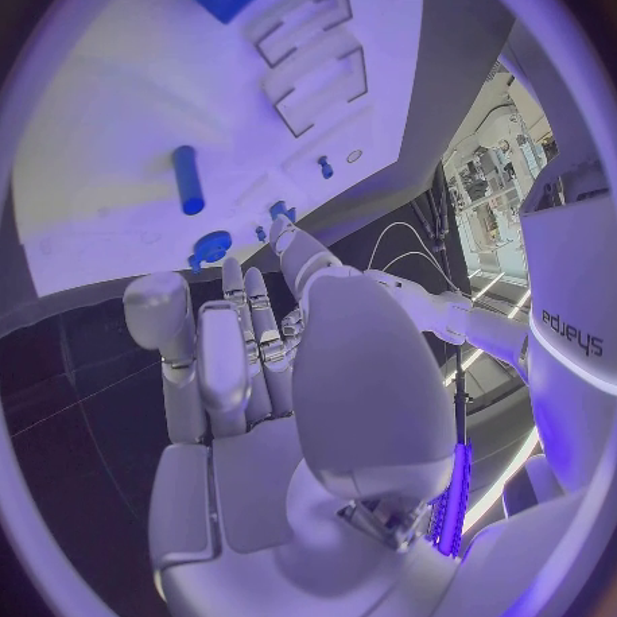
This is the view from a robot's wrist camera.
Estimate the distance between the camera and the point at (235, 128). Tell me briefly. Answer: The scene depth at the point at (235, 128) is 107mm.
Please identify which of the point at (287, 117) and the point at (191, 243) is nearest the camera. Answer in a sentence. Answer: Weighing the point at (287, 117) against the point at (191, 243) for camera distance, the nearer is the point at (287, 117).
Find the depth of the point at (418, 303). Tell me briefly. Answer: From the lens, the point at (418, 303) is about 382mm away.
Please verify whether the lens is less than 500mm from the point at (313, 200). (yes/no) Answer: Yes.
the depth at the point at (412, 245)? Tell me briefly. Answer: The point at (412, 245) lies at roughly 672mm from the camera.
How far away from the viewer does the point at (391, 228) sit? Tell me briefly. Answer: Measured from the camera, the point at (391, 228) is 676mm away.
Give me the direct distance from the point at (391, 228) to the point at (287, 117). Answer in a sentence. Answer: The segment joining the point at (391, 228) and the point at (287, 117) has a length of 692mm.
